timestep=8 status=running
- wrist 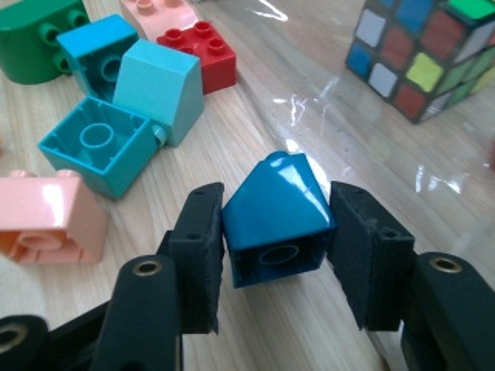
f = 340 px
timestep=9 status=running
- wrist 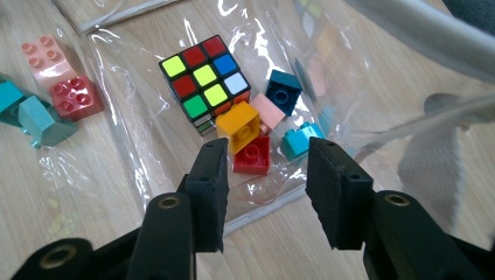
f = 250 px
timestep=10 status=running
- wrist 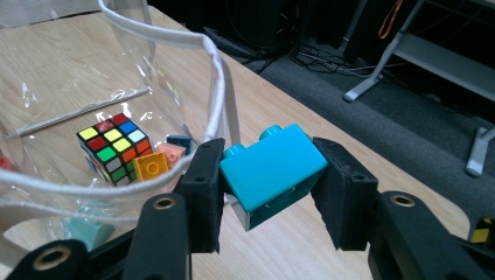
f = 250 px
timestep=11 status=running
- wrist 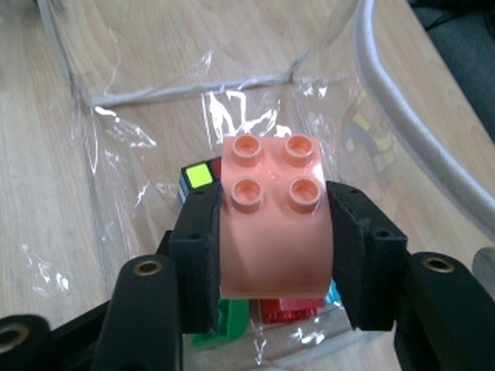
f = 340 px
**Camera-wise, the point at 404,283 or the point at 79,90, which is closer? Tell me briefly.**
The point at 404,283 is nearer the lens.

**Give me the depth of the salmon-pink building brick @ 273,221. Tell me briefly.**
Around 83 mm.

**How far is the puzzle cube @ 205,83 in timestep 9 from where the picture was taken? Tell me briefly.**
Looks like 200 mm.

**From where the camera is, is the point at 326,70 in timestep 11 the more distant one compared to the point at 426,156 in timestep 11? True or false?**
true

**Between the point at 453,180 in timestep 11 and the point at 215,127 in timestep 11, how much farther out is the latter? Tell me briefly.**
Around 212 mm, I think.

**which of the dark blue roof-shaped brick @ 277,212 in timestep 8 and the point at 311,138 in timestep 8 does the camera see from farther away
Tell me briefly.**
The point at 311,138 in timestep 8 is the more distant one.

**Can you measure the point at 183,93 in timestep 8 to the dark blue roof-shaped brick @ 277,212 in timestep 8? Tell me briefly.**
Around 85 mm.

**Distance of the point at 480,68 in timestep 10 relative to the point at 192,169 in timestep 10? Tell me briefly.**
Straight line: 2048 mm.

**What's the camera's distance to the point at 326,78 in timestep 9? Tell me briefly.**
276 mm, roughly.

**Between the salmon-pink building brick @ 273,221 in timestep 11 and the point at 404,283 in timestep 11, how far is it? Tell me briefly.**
About 32 mm.

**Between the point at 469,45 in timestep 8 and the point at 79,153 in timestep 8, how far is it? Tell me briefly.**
Close to 169 mm.

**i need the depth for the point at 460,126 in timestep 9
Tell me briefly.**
282 mm, roughly.

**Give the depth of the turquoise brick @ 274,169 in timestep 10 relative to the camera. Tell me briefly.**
I'd estimate 81 mm.

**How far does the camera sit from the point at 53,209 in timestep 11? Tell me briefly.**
Somewhere near 252 mm.

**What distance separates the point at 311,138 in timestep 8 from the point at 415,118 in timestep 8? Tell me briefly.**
About 56 mm.

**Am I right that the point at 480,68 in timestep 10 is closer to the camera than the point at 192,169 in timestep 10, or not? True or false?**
false

